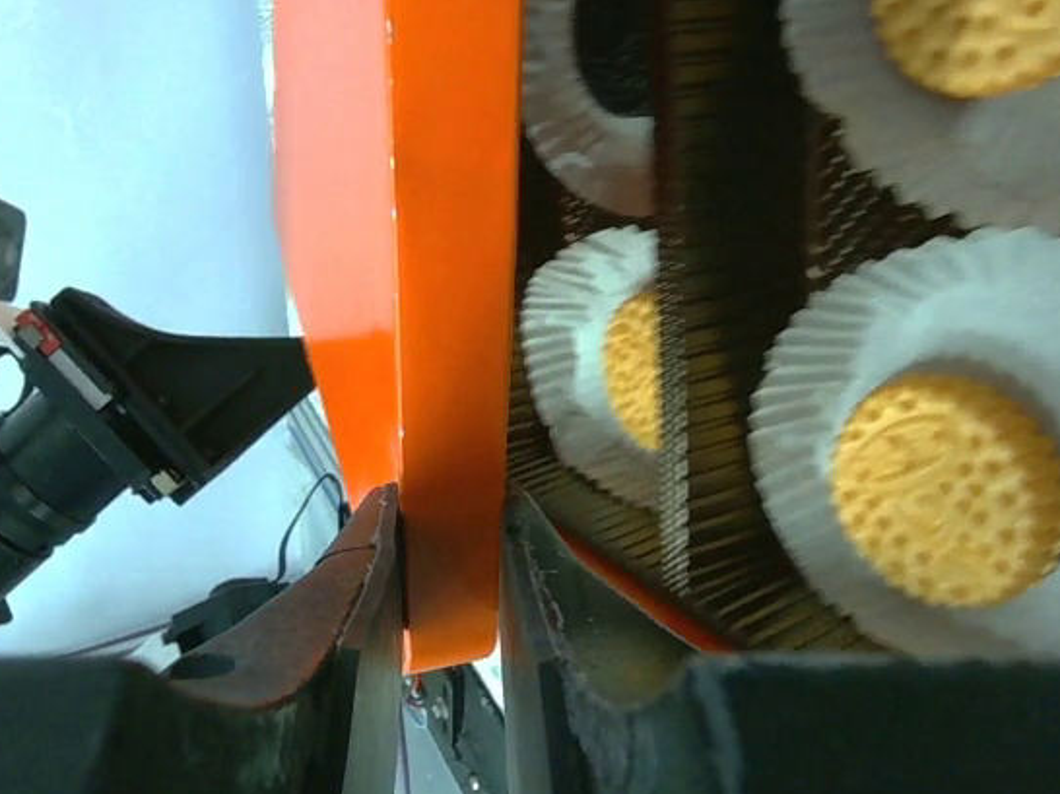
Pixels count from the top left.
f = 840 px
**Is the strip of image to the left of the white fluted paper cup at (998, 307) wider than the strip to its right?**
Yes.

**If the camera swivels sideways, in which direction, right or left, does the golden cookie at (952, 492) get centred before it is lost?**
Right.

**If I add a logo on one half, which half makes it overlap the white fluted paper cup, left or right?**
Right.

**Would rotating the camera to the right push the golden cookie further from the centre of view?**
No.

